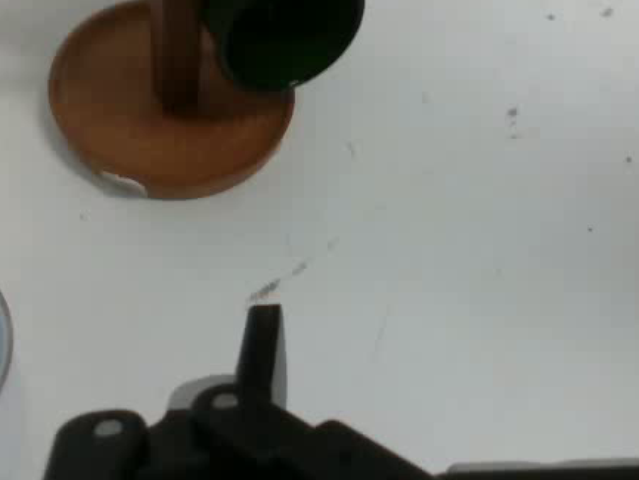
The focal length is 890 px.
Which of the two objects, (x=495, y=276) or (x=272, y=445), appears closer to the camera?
(x=272, y=445)

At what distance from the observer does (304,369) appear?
1.626 feet

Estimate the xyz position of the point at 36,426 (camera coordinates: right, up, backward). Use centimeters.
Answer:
(-14.4, -9.4, -46.0)

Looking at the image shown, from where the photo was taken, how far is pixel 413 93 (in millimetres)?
586

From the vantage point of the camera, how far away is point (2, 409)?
448 mm

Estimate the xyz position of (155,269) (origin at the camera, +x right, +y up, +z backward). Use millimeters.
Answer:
(-92, -17, -501)

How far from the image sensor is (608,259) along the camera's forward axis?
562mm

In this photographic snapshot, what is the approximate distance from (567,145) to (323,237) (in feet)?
0.603

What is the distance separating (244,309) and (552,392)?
0.607ft

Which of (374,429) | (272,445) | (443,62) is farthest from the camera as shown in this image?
(443,62)

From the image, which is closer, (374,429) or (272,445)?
(272,445)

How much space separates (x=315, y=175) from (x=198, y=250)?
0.289 feet

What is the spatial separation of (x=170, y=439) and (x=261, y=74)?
0.381 m

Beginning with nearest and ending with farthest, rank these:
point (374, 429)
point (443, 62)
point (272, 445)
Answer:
point (272, 445) → point (374, 429) → point (443, 62)

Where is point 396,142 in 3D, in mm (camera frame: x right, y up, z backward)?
(49, 62, -567)

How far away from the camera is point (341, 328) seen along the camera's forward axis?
20.04 inches

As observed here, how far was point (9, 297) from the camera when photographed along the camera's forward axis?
48.3 centimetres

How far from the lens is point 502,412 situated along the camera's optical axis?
50.8cm

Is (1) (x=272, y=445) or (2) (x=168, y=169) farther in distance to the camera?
(2) (x=168, y=169)

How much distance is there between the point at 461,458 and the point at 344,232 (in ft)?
0.475

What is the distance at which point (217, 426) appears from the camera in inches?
5.21

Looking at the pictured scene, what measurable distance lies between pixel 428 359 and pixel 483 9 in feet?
0.867

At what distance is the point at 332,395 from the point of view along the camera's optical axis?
49.2 cm
